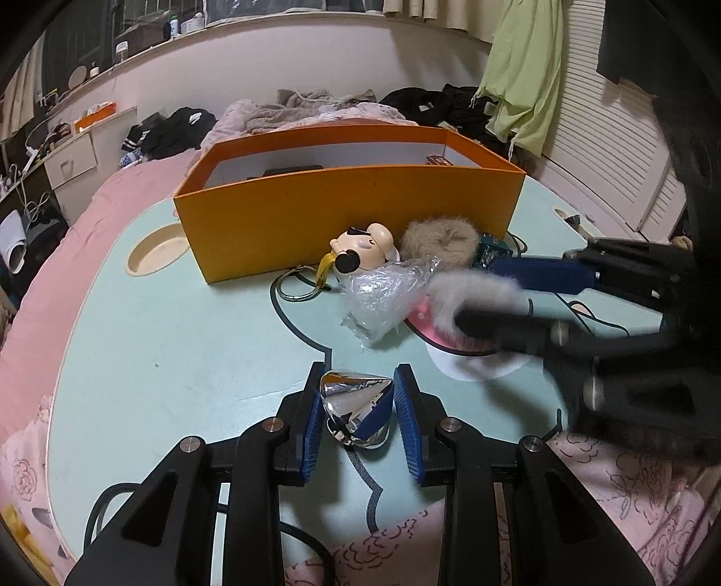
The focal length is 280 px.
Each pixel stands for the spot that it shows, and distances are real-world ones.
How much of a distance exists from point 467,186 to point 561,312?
11.2 centimetres

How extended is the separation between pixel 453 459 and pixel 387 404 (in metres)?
0.038

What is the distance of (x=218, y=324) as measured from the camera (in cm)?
14.8

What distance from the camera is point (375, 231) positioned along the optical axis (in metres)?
0.156

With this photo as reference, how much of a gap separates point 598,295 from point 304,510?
265mm

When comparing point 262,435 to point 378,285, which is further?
point 378,285

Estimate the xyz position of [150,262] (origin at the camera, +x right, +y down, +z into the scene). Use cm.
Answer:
(-18.4, -3.6, 19.4)

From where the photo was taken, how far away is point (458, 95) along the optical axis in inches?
37.24

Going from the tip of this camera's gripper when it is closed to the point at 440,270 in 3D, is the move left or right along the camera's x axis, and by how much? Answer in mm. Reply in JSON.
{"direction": "right", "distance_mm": 42}

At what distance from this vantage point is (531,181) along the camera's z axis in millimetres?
343

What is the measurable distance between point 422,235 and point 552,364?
109mm

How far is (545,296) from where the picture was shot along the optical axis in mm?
172

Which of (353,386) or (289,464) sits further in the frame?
(353,386)

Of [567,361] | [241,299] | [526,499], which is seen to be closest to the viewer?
[526,499]

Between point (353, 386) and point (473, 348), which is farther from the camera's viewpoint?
point (473, 348)

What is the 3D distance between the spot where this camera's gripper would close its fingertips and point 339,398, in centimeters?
3.4

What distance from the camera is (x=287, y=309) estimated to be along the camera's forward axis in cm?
15.8

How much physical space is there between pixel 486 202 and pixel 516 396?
0.427 ft

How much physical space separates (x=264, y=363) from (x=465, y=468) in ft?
0.351

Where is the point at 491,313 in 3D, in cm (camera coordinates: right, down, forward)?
(5.3, 0.4, 10.3)

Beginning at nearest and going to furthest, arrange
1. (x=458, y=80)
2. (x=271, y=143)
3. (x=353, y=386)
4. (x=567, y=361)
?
(x=567, y=361)
(x=353, y=386)
(x=271, y=143)
(x=458, y=80)

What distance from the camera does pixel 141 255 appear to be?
204 millimetres

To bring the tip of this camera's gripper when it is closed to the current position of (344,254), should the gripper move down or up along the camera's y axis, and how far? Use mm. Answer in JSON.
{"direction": "up", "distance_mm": 60}

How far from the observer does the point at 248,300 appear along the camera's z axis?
0.529 ft

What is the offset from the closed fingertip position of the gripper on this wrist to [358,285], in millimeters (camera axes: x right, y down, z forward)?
(0, -43, 0)

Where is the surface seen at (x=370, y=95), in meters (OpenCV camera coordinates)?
(0.050, -0.927, 0.991)

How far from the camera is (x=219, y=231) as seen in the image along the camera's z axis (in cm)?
14.4
